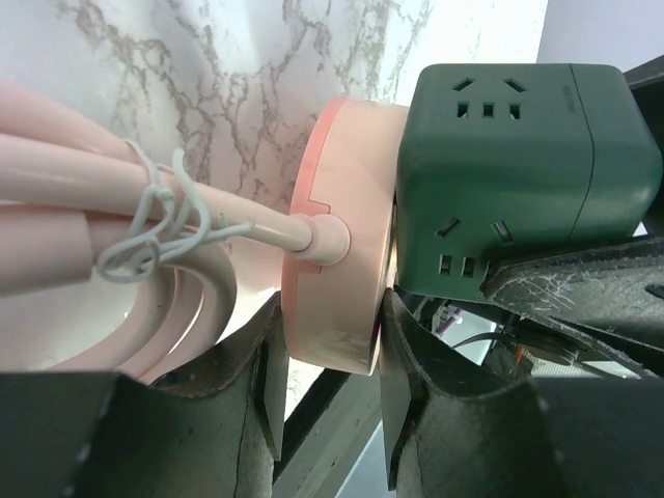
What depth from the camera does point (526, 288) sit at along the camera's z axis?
3.98 inches

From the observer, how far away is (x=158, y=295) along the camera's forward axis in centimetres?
10.3

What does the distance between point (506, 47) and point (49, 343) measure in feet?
1.269

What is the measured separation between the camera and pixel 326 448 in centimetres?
29.2

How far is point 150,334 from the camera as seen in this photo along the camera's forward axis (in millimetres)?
105

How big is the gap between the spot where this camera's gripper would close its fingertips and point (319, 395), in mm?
143

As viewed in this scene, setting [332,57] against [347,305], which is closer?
[347,305]

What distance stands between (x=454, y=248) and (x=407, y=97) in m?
0.146

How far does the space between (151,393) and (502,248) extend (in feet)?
0.304

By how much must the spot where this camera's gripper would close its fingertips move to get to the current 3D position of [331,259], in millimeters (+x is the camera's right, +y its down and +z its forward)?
(0, -16, -36)

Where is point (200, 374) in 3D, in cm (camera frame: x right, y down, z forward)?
(-2.6, 2.3, 7.7)

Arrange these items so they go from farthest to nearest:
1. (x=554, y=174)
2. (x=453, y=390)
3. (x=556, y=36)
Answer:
(x=556, y=36) > (x=554, y=174) > (x=453, y=390)

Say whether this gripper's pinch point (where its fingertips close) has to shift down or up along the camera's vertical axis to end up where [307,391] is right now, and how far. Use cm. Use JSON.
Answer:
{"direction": "down", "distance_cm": 7.0}

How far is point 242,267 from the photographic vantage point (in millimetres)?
160

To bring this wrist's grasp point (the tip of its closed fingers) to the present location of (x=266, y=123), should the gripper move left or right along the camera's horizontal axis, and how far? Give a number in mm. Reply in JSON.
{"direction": "left", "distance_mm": 24}

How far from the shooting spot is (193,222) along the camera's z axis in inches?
3.13

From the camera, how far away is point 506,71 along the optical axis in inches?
4.41

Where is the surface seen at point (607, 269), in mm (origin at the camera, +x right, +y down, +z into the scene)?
(61, 4, 92)

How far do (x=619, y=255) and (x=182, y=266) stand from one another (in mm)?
97

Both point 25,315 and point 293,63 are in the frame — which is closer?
point 25,315

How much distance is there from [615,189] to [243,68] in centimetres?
11.1

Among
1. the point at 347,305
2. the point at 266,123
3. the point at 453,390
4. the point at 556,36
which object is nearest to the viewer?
the point at 453,390

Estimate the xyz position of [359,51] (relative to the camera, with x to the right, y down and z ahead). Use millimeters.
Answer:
(10, -88, 179)

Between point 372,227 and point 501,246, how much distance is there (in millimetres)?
34

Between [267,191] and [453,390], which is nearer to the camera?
[453,390]

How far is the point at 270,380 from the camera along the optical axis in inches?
3.89

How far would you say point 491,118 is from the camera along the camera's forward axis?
0.099 meters
